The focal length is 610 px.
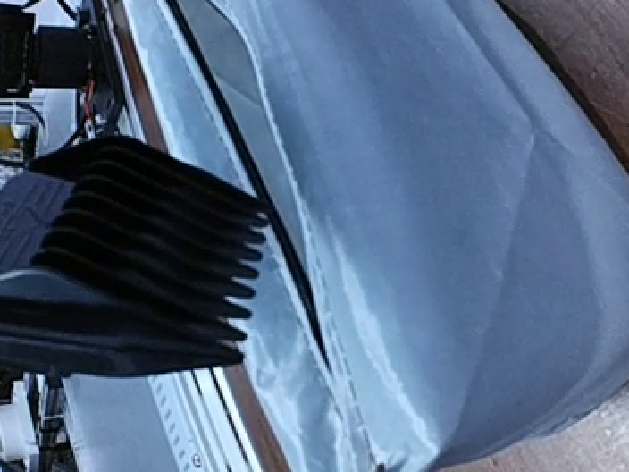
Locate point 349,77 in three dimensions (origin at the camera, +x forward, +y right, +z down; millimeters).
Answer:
(115, 7, -31)

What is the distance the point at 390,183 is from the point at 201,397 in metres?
0.333

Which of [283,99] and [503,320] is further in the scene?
[283,99]

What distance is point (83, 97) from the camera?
61.1 centimetres

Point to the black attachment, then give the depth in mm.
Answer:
(120, 278), 91 mm

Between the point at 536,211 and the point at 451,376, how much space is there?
0.133ft

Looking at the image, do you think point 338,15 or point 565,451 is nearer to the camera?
point 338,15

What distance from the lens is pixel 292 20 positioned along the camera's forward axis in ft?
0.408

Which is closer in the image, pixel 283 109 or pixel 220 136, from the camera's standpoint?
pixel 283 109

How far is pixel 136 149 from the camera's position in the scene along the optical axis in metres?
0.108

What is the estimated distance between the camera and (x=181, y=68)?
0.163 m

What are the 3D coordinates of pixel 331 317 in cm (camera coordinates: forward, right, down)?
(10.4, 0.3, 1.4)

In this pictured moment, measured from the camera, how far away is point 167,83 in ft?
0.541

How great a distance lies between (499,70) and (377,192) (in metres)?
0.056

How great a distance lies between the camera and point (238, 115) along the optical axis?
14.7 cm

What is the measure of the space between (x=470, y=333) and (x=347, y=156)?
38mm

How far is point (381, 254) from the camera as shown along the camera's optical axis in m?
0.098

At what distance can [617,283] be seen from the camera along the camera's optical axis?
0.116m
